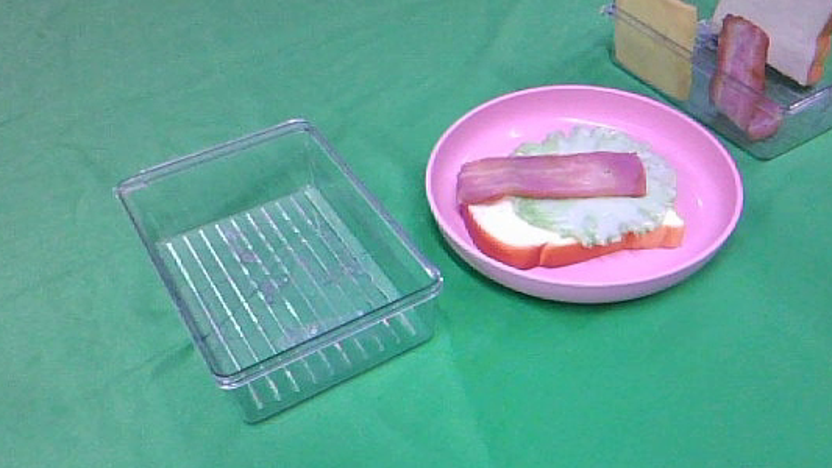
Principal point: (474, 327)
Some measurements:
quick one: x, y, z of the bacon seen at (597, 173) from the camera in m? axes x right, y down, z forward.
0.082, -0.103, 0.515
